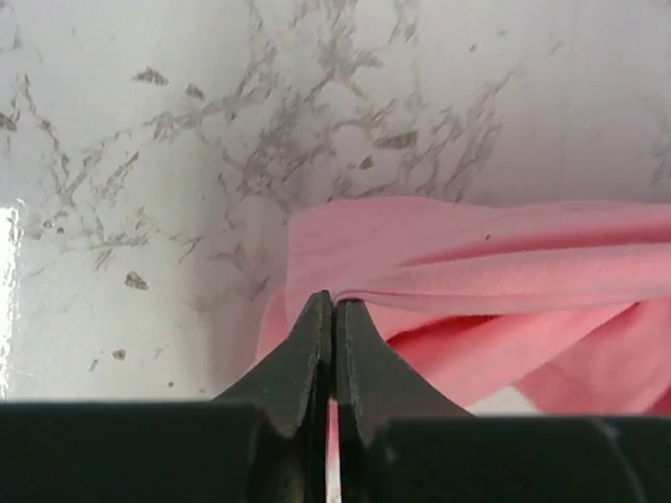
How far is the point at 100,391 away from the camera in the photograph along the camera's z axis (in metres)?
0.249

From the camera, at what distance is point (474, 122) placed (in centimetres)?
30.9

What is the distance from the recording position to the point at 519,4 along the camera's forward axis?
1.031 ft

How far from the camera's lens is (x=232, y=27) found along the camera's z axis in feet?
0.841

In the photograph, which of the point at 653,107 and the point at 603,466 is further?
the point at 653,107

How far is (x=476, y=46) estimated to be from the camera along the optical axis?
0.306 m

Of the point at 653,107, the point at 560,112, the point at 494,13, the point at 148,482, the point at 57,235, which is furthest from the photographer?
the point at 653,107

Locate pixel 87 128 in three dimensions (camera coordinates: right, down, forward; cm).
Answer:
(-10.6, -5.3, 23.8)

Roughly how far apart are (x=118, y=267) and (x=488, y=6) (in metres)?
0.240

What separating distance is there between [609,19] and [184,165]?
0.276 metres

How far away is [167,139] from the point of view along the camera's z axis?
0.250 meters

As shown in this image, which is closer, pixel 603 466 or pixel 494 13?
pixel 603 466

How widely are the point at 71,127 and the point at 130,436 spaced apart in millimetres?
234

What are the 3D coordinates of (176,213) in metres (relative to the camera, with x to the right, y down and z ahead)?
(-0.072, -0.017, 0.254)

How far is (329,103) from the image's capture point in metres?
0.277

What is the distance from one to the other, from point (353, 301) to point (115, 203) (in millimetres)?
154

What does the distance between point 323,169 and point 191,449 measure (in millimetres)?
252

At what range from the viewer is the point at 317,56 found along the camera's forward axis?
273mm

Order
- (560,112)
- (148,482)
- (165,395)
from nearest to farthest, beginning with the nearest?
(148,482) < (165,395) < (560,112)

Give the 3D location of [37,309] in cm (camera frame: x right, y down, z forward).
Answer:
(-12.6, 2.4, 23.7)

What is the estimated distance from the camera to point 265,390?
84mm

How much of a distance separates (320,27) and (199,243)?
121mm

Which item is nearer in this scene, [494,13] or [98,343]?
[98,343]
